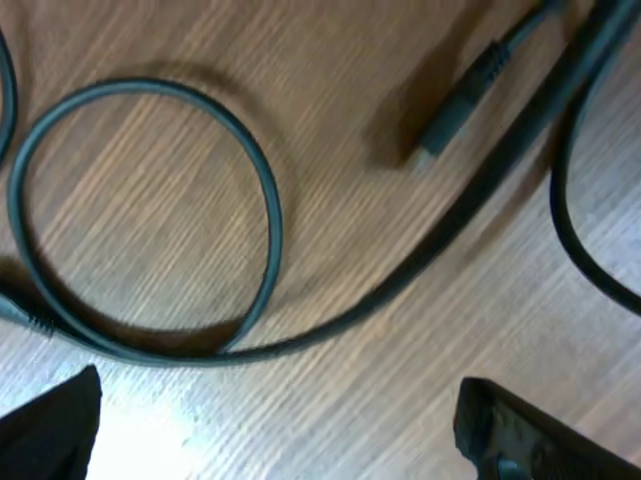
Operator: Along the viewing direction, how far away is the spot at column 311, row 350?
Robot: Looks like 7.1 inches.
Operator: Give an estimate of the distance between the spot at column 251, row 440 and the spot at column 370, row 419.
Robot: Somewhere around 2.0 inches.
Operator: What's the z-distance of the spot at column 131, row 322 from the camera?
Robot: That's 7.0 inches.
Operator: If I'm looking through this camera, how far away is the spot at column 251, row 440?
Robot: Estimated at 7.3 inches.
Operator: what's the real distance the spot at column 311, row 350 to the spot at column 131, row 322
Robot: Close to 3.0 inches.
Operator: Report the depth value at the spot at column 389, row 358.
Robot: 7.1 inches or so.
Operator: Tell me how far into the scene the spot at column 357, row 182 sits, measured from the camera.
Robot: Around 6.8 inches.
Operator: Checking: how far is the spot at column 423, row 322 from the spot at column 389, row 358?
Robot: Around 0.8 inches, point to point.
